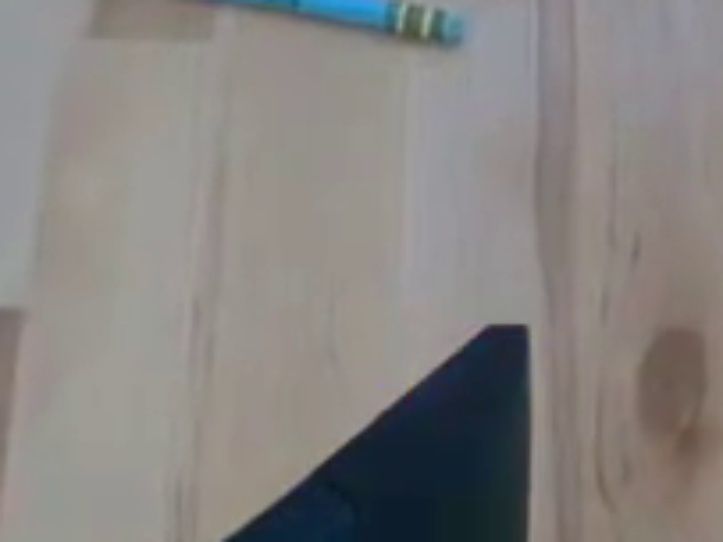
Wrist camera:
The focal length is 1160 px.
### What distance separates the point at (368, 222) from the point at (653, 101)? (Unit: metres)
0.079 metres

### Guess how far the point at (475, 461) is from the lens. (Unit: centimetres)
7.8 centimetres

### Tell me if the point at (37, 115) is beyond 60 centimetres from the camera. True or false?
false

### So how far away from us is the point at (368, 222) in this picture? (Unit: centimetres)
29.0 centimetres

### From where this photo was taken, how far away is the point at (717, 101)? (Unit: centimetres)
28.9 centimetres

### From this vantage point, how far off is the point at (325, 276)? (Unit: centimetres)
28.8 centimetres

